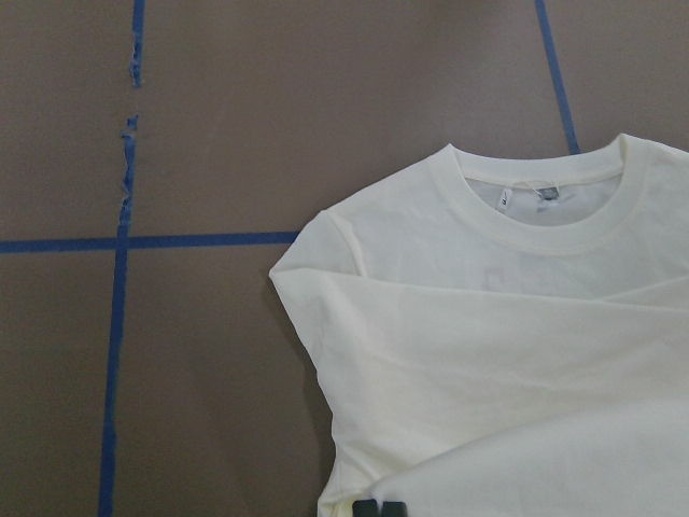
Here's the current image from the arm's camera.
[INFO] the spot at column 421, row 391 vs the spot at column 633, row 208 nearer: the spot at column 421, row 391
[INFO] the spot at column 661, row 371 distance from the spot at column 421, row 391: 19.8 cm
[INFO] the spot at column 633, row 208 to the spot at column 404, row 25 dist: 27.4 cm
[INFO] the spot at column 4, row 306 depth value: 38.4 cm
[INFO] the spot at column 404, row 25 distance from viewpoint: 48.9 cm
